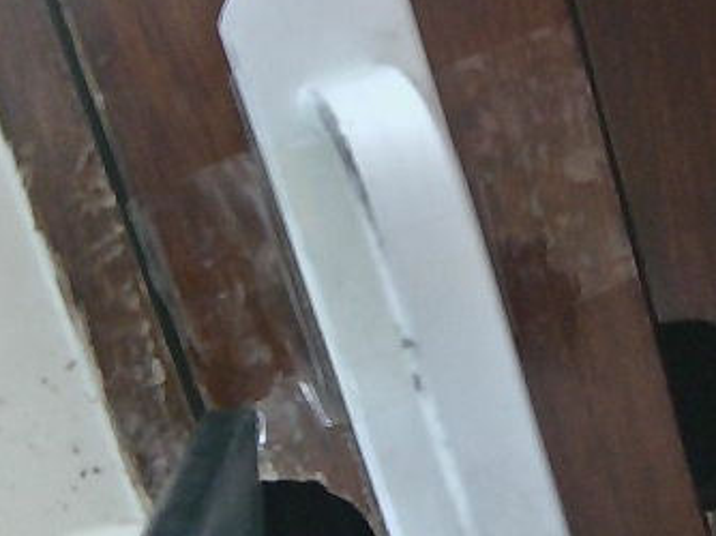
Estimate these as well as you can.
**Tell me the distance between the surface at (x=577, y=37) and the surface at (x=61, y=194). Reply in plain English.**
approx 0.088 m

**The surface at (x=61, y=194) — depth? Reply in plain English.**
Somewhere near 0.157 m.

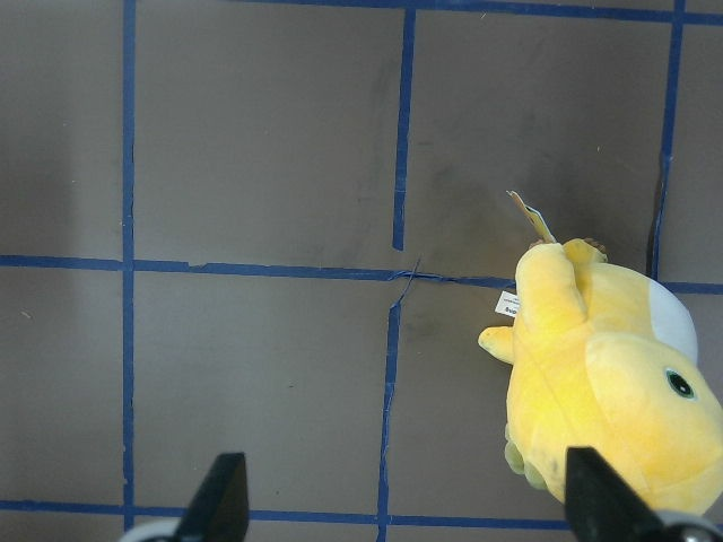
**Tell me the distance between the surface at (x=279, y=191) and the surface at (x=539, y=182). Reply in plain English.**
approx 0.230 m

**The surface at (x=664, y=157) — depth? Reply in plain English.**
Somewhere near 0.463 m.

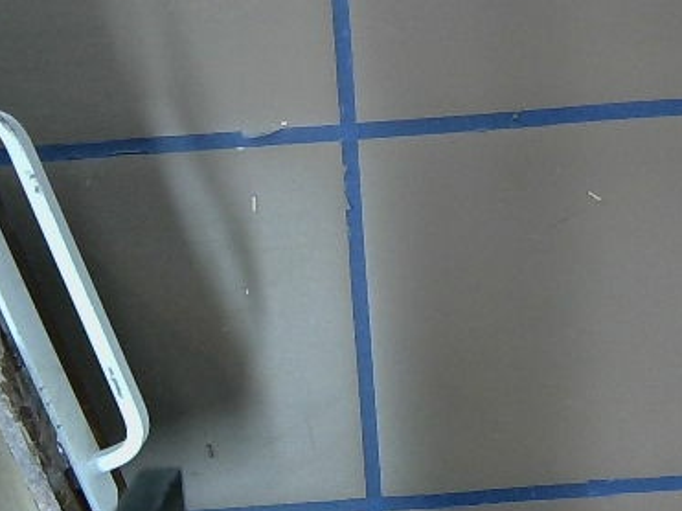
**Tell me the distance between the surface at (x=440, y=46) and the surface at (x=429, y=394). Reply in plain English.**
approx 0.210 m

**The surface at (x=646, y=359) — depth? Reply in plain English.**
Somewhere near 0.522 m.

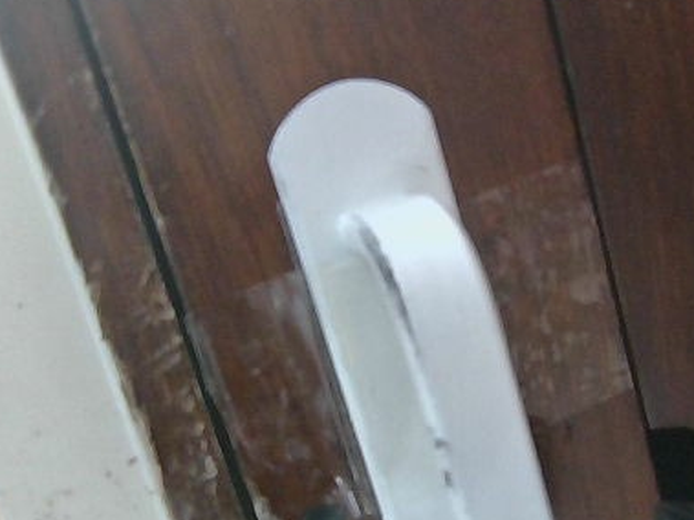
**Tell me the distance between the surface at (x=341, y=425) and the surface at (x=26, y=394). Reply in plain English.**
approx 0.055 m

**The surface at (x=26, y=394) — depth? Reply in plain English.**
Somewhere near 0.153 m.

